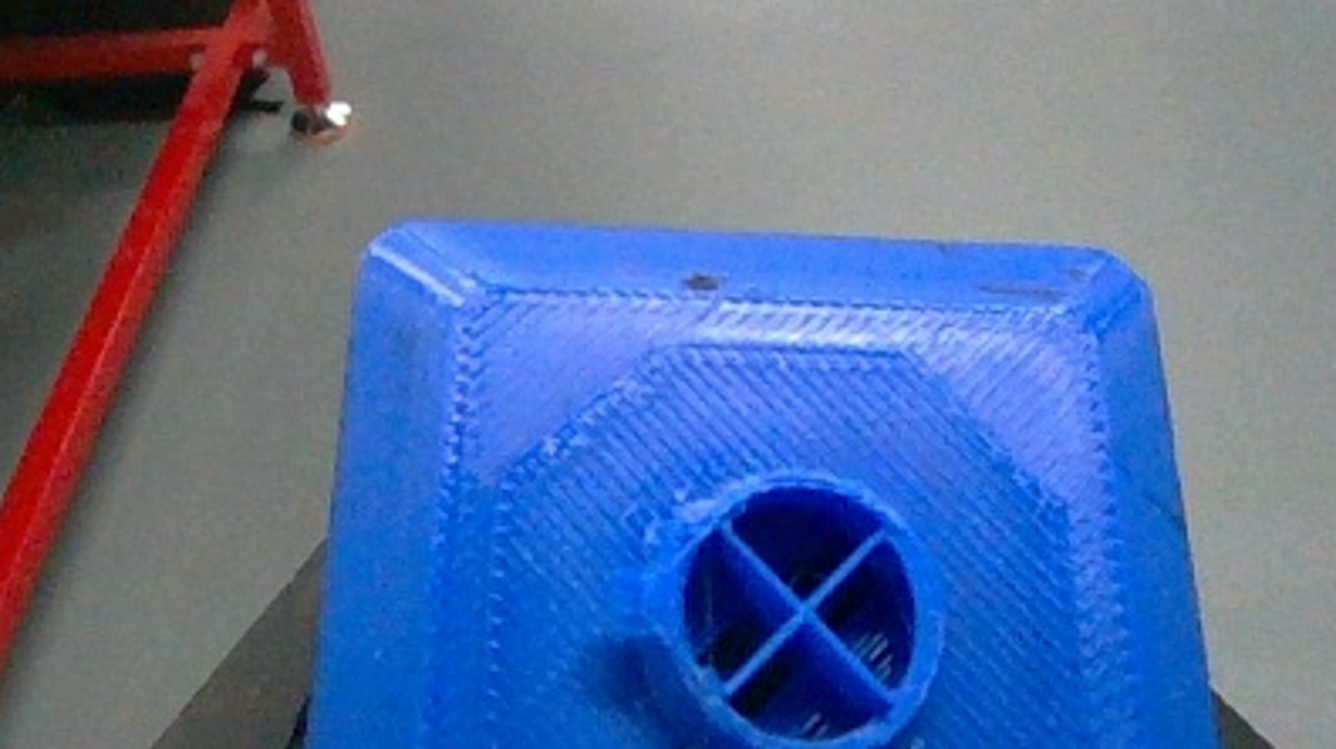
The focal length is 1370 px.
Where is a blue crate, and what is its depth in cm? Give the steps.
Position in the image: (760, 679)
Edges: (325, 620), (1195, 620)
Apparent size = 1195 - 325 = 870 px
True size ~ 4.3 cm
Distance = focal length * true size / apparent size = 1370 * 4.3 / 870 = 6.8 cm
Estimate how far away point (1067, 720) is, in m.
0.064
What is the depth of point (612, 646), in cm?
6.4
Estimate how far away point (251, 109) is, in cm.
190.4
